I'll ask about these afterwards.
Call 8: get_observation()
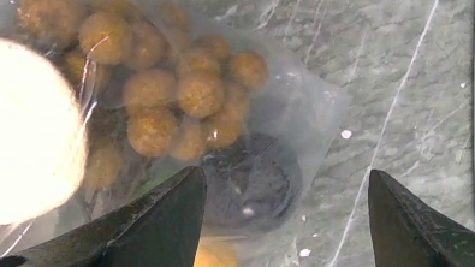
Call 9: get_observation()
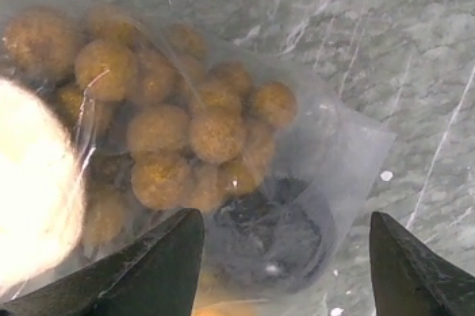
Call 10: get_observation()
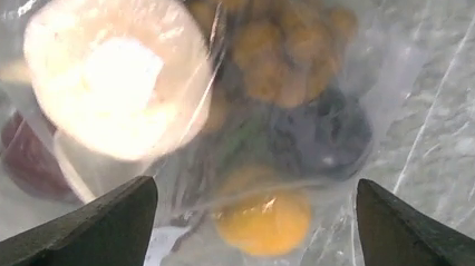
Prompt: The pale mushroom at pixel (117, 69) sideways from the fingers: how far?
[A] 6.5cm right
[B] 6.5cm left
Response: B

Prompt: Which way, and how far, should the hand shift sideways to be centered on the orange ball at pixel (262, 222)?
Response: 0.8cm left

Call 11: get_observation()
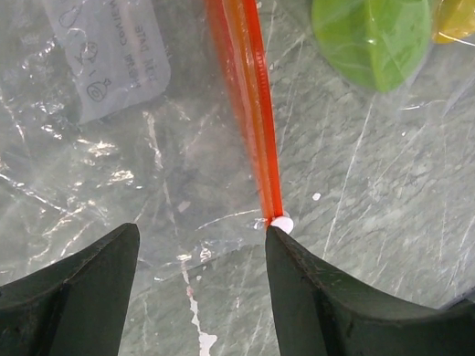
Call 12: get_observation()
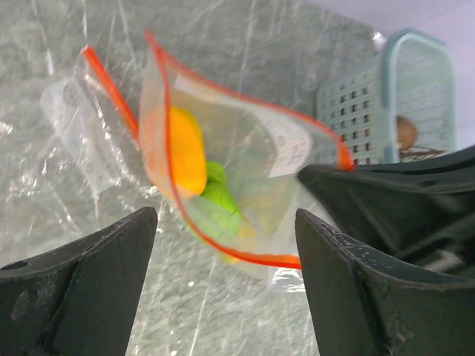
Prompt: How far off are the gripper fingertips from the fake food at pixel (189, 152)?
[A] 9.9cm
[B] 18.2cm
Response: B

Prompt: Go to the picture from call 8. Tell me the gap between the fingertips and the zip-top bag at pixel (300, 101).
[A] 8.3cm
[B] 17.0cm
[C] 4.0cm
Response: B

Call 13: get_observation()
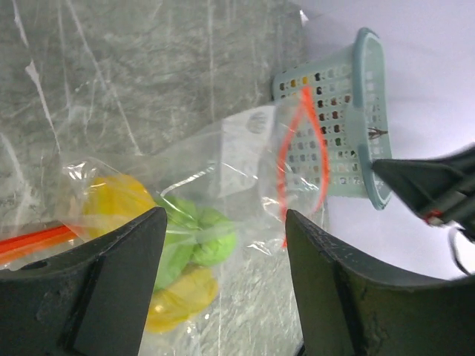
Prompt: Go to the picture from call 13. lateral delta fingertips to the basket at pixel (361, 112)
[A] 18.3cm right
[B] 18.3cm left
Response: A

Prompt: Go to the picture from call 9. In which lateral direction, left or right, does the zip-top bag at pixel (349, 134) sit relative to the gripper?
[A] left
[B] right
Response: B

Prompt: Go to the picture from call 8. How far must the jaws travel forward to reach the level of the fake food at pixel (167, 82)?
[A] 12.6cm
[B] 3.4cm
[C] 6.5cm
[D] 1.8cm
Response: C

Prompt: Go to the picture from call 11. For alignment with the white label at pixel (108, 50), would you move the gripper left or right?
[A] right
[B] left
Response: B

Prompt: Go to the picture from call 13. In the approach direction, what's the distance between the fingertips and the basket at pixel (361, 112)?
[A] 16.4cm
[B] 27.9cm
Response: B

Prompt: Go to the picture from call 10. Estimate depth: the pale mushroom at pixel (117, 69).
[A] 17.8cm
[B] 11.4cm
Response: A

